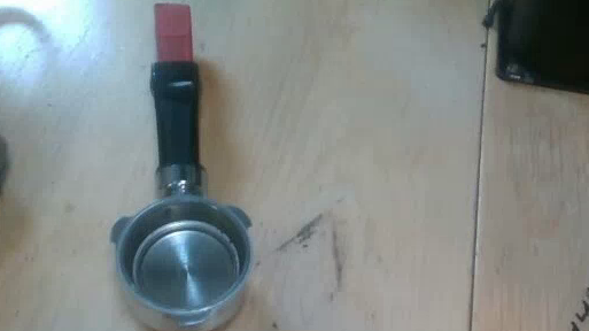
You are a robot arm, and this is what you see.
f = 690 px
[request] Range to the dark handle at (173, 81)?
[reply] 382 millimetres
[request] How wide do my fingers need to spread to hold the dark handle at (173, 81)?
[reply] 22 millimetres
